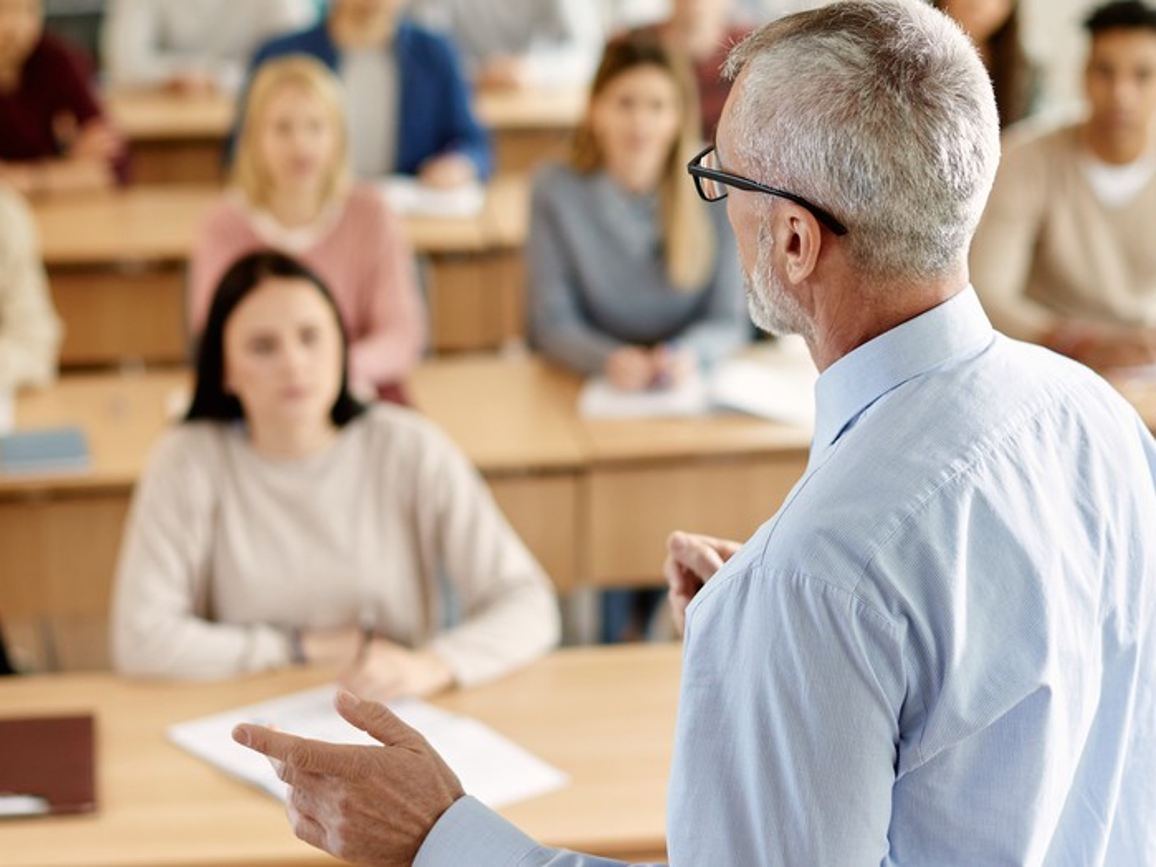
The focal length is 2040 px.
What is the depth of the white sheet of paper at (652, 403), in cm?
390.0
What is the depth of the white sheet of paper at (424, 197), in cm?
534.8
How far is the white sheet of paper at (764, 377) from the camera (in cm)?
397.9
